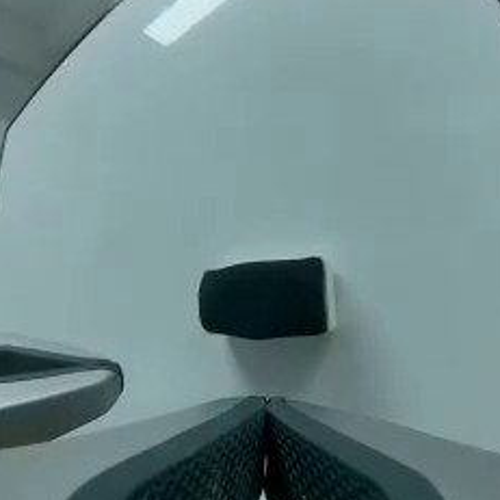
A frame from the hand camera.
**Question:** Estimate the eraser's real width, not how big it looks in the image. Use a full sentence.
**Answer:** Side to side, the width of the eraser is about 53 millimeters.

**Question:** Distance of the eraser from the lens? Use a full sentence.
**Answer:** The camera sees the eraser at a depth of 218 millimeters.

